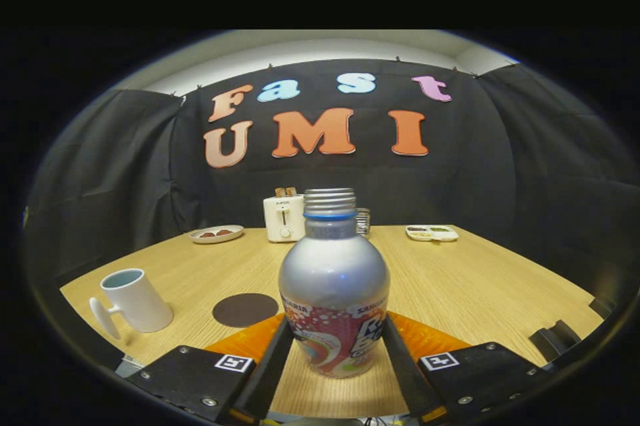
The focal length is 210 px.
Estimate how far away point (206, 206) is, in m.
1.048
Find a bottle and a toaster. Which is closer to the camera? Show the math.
Bottle: pixel (334, 292), depth ≈ 10.1 cm
Toaster: pixel (284, 217), depth ≈ 66.0 cm
Comparison: 10.1 < 66.0
Closer to the camera: bottle
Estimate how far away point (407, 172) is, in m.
0.852
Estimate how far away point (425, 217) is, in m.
0.888
